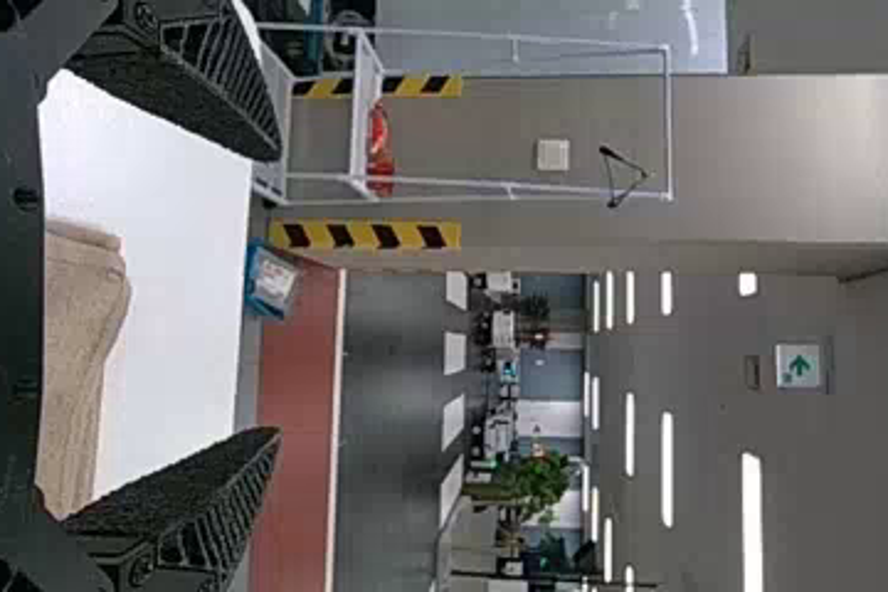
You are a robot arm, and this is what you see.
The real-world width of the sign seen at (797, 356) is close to 0.7 ft.
